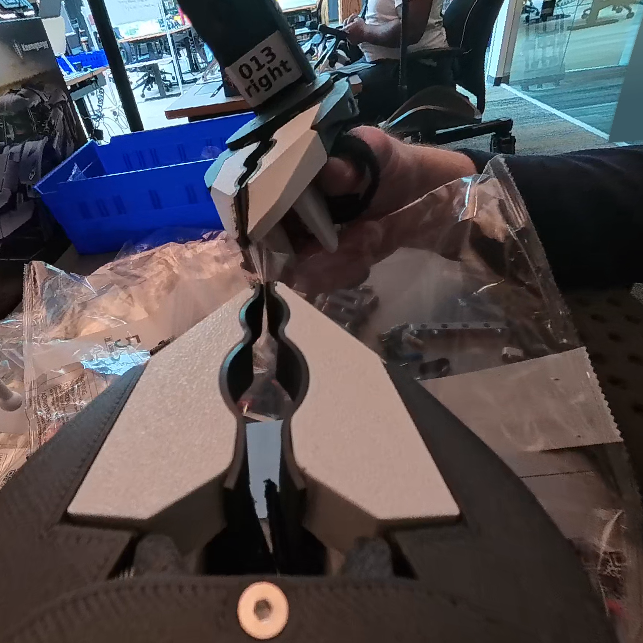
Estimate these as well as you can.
[request] The spot at pixel 148,343 further away than the spot at pixel 569,381? Return a boolean.
[reply] true
[request] farther from camera: the spot at pixel 429,325 or the blue bin @ 139,191?
[reply] the blue bin @ 139,191
[request] What's the z-distance of the spot at pixel 447,23 from the camera? Round it.
[reply] 78 inches
[request] is the spot at pixel 217,318 behind the spot at pixel 156,305 depth-wise
Return a boolean.
[reply] false
[request] what depth is the spot at pixel 341,303 at
Round it.
[reply] 13 inches
